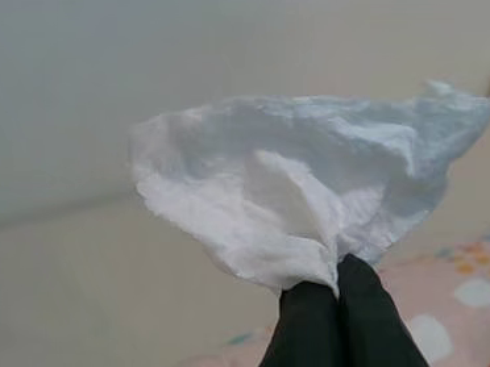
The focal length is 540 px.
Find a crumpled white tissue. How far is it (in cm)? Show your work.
Position in the image: (299, 175)
Edge pixels: (145, 203), (445, 181)
Size in pixels = sqrt((445 - 145)^2 + (203 - 181)^2) = 301 px
True size ≈ 6.6 cm
Depth = focal length * true size / size in pixels = 540 * 6.6 / 301 = 11.8 cm
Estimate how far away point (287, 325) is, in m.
0.082
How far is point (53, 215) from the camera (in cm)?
85.4
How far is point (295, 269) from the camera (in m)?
0.102
